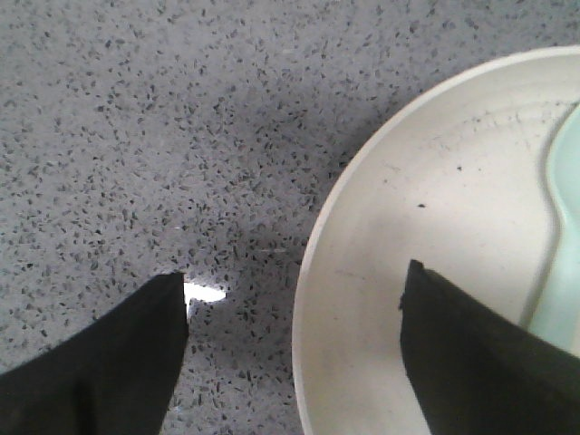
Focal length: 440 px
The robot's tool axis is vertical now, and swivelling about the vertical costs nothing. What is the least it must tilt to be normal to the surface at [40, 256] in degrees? Around 0°
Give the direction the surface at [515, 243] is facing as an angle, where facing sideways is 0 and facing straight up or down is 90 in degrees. Around 89°
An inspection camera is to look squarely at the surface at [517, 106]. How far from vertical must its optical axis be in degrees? Around 53°
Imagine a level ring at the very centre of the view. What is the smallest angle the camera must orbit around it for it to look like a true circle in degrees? Around 4°
